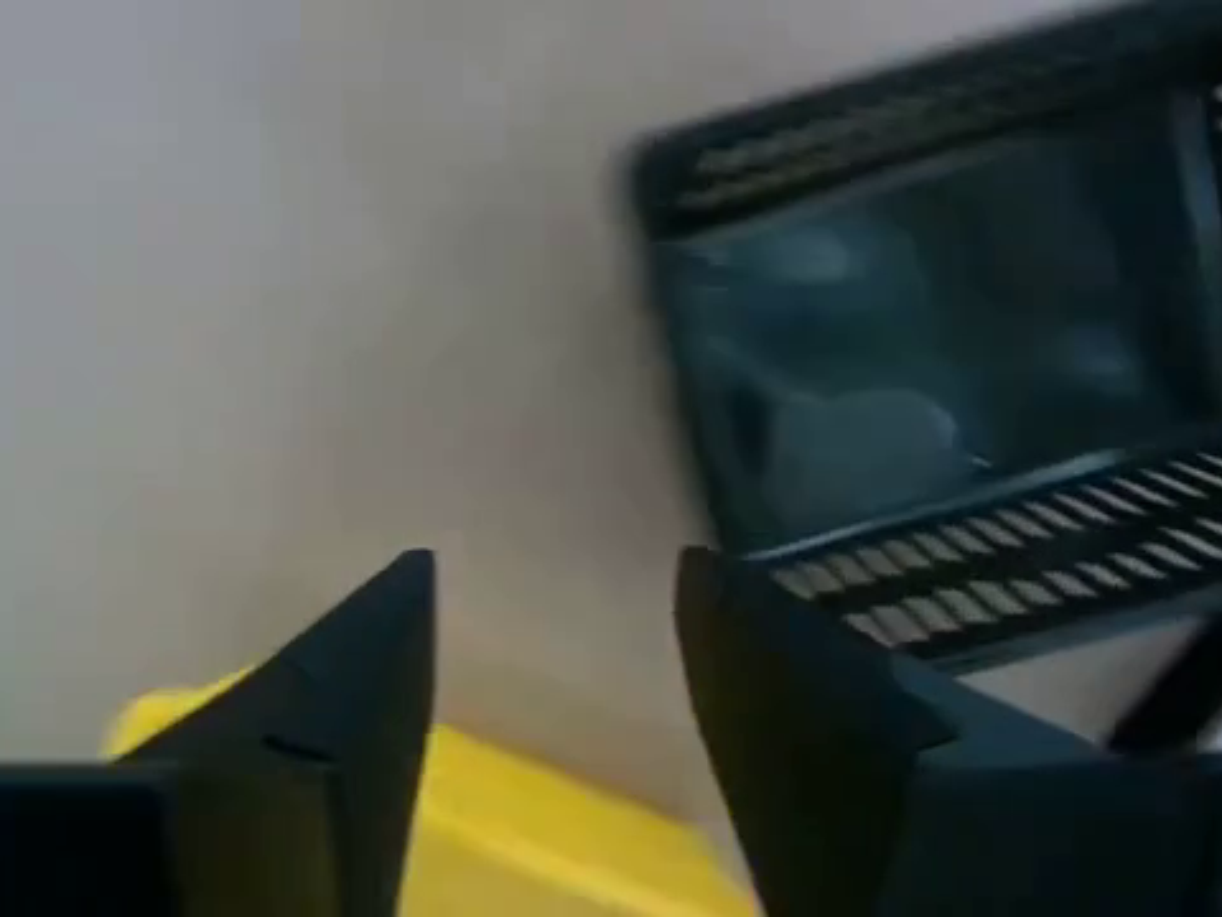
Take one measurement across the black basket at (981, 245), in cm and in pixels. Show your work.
True span ≈ 14.1 cm
Edge pixels: (962, 53), (1093, 632)
Apparent span = √((1093 − 962)² + (632 − 53)²) = 594 px
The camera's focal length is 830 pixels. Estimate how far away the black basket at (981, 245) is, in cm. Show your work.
Depth = focal length × true span ÷ apparent span = 830 × 14.1 ÷ 594 = 19.7 cm
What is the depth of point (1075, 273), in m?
0.192
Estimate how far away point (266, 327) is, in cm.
20.3
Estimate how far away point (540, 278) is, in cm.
19.9
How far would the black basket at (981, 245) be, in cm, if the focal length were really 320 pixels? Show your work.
Depth = focal length × true span ÷ apparent span = 320 × 14.1 ÷ 594 = 7.6 cm
